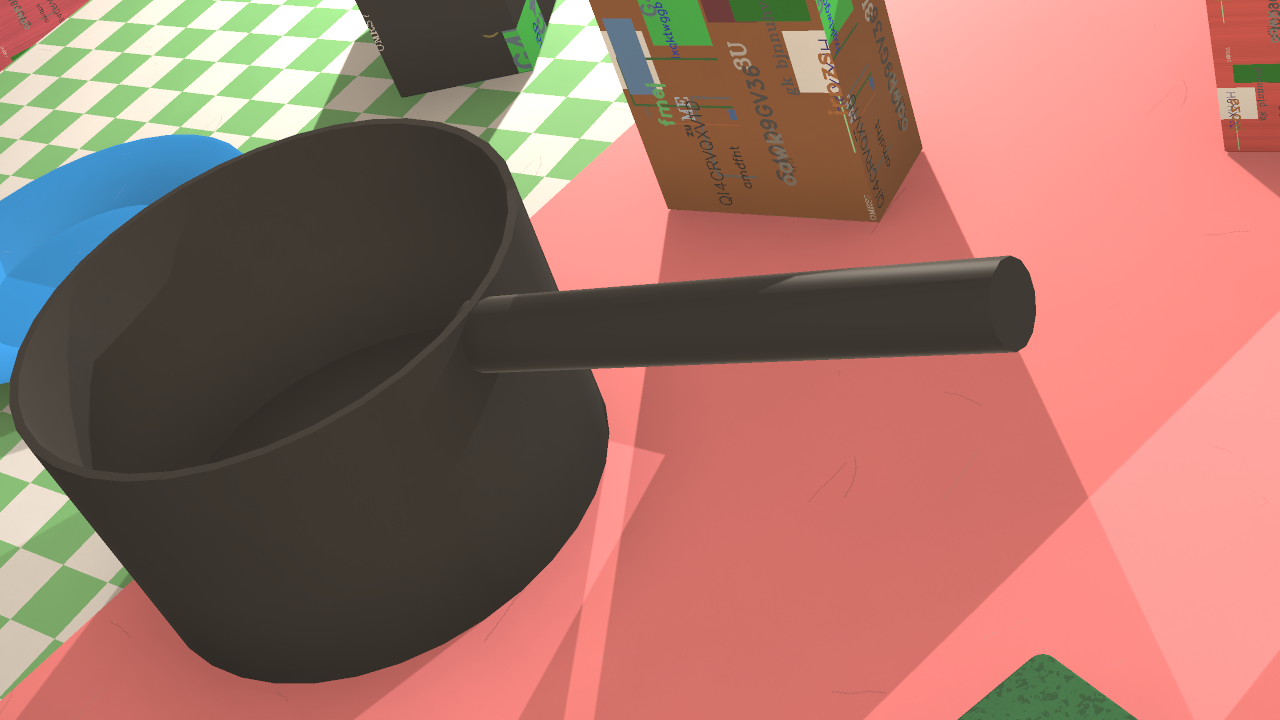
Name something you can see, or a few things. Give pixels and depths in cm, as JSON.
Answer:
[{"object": "pot", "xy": [433, 449], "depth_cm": 50.0}]

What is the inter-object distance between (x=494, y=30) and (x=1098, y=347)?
34.4cm

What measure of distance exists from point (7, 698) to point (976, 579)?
12.70 inches

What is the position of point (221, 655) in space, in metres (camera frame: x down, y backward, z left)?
(0.093, -0.548, 0.131)

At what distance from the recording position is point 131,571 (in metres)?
0.541

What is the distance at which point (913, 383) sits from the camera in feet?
1.829

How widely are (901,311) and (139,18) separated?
27.31 inches

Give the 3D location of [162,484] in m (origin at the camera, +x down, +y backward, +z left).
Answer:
(0.034, -0.484, 0.132)

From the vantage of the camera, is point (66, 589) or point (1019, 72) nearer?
point (66, 589)

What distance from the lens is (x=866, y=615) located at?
1.616ft

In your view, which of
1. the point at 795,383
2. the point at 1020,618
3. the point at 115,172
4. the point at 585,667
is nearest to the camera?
the point at 1020,618

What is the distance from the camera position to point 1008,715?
411 millimetres

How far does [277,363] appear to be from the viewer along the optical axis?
0.651 meters

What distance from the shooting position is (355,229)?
62.9 cm

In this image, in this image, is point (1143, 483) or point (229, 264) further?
point (229, 264)

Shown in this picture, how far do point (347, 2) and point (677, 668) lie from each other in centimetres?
51.8

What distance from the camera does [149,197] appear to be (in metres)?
0.803

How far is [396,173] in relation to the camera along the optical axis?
1.996 feet
